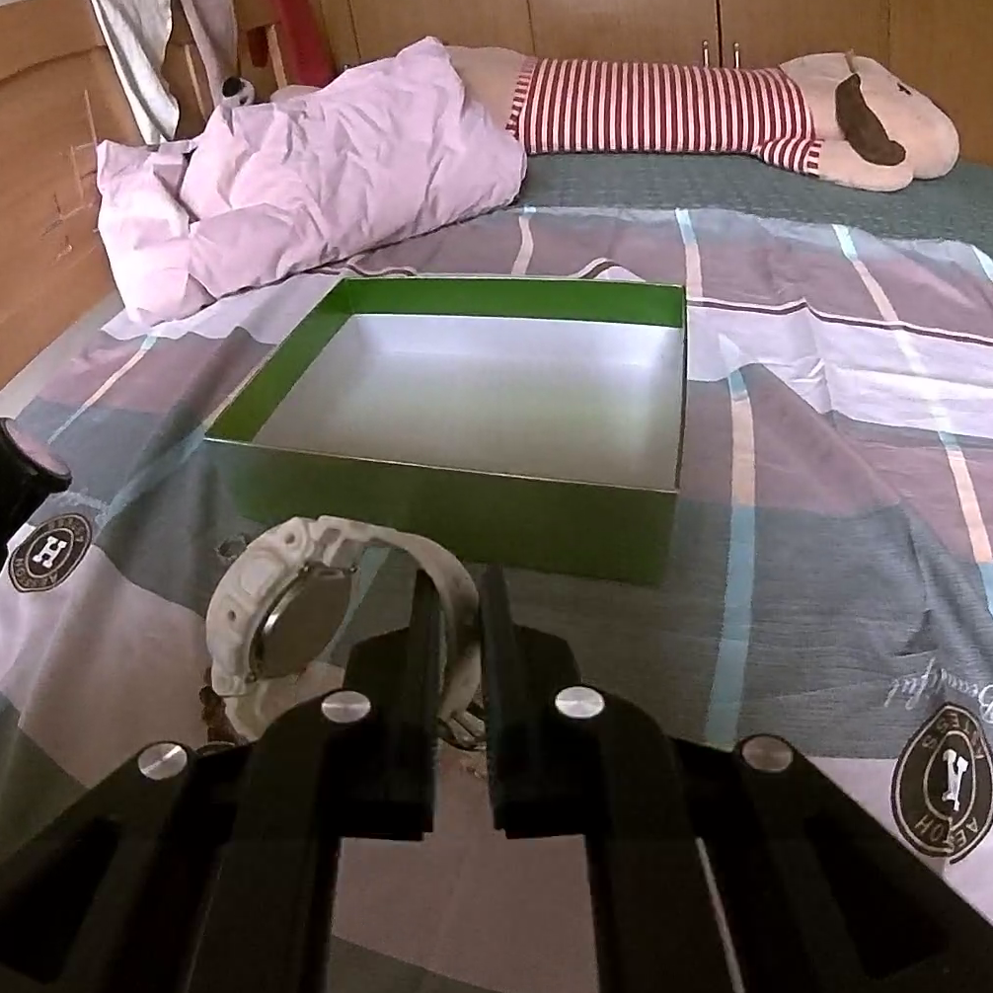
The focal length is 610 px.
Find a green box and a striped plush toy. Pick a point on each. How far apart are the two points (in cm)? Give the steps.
Green box: pixel (507, 420), depth ~ 42.3 cm
Striped plush toy: pixel (830, 116), depth ~ 74.5 cm
Gap in the image plane ~ 74.6 cm
Depth gap = 74.5 - 42.3 = 32.2 cm
Straight-line distance = sqrt(gap in the image plane**2 + depth gap**2) = sqrt(74.6**2 + 32.2**2) = 81.3 cm
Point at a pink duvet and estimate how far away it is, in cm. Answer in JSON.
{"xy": [381, 157], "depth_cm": 67.1}
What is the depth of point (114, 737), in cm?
26.4
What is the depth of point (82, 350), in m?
0.624
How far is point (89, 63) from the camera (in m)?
0.586
